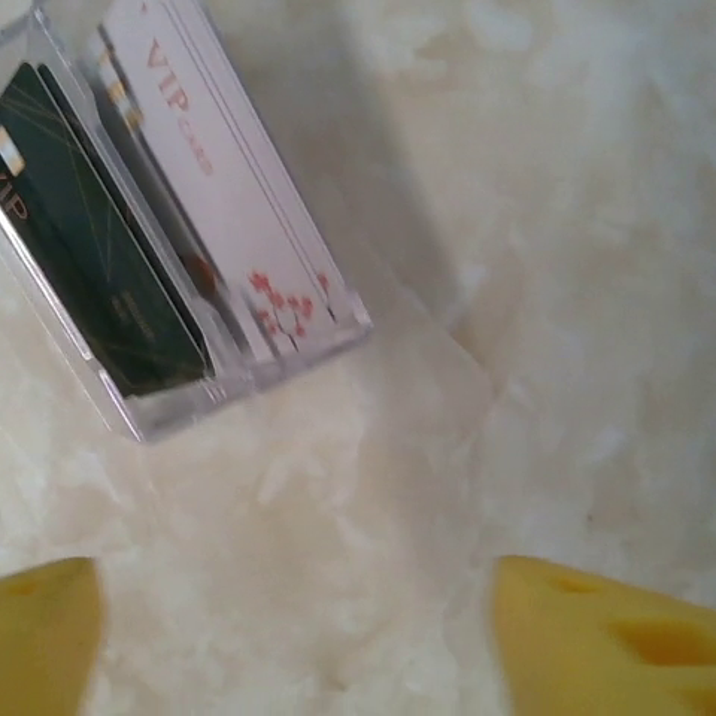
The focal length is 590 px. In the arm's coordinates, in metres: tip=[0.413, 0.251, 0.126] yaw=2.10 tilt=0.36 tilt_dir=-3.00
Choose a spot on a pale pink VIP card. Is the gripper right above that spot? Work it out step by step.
Pale pink VIP card: pixel (224, 182)
Spot straight below the gripper: (246, 427)
Gap right in the picture ≈ -0.008 m
Gap up in the picture ≈ 0.073 m
Picture right, in the arm's axes = (cos(yaw), sin(yaw)) = (cos(2.10), sin(2.10)) = (-0.505, 0.863)
Picture up, in the arm's axes = (-sin(yaw), cos(yaw)) = (-0.863, -0.505)
Move = gap right · picture right + gap up · picture up = -0.008 · (-0.505, 0.863) + 0.073 · (-0.863, -0.505) = (-0.059, -0.044) m
New position = tip + move = (0.413, 0.251) + (-0.059, -0.044) = (0.354, 0.207) m
Length of the move = √((-0.059)² + (-0.044)²) = 0.074 m
Lined up (within 0.02 m)? 0.074 ≥ 0.02, so no
